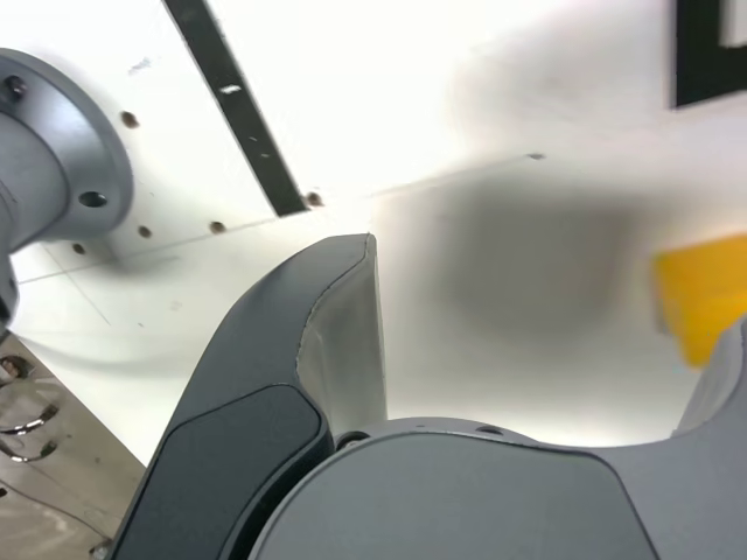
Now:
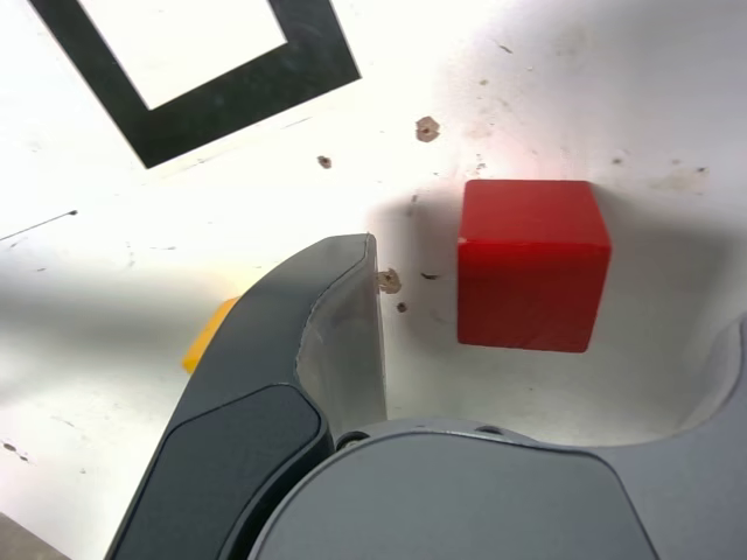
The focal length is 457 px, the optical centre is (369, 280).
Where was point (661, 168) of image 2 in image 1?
out of view
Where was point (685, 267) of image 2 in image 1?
out of view
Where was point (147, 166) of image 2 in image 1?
[676, 105]
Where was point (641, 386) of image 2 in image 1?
out of view
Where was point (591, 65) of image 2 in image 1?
out of view
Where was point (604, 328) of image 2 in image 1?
out of view
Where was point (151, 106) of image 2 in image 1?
[731, 41]
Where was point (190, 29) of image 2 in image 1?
out of view
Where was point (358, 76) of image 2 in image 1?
out of view
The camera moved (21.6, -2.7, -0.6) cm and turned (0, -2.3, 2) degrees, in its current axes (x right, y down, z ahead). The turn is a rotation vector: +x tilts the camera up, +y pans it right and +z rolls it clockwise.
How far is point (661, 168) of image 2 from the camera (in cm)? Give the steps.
Match in image 1: out of view, so can't triangulate
Estimated depth ≈ 14.1 cm
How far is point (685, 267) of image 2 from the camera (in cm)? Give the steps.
Match in image 1: out of view, so can't triangulate
Estimated depth ≈ 15.9 cm
